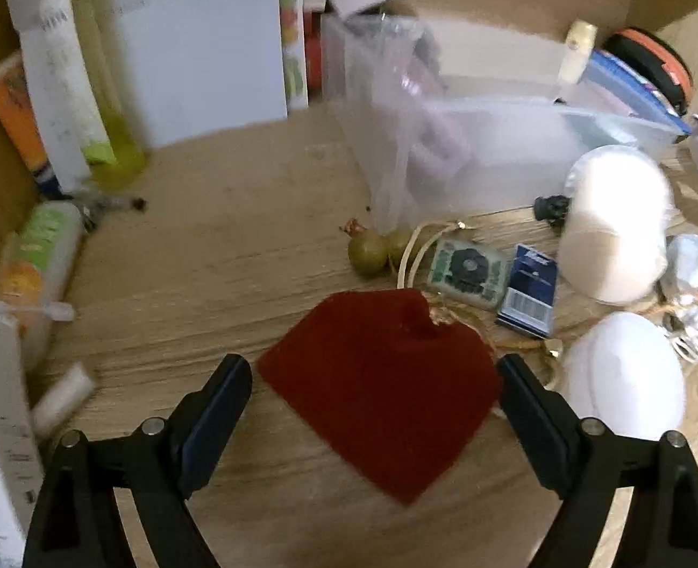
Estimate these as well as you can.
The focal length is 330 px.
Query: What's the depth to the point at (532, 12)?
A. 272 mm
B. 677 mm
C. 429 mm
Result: A. 272 mm
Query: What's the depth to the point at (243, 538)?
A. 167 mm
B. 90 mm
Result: B. 90 mm
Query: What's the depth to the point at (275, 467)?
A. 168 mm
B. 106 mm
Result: B. 106 mm
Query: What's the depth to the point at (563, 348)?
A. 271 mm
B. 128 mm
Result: B. 128 mm
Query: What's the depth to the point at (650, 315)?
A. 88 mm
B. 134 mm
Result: B. 134 mm
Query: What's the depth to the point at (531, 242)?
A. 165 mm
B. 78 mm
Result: A. 165 mm
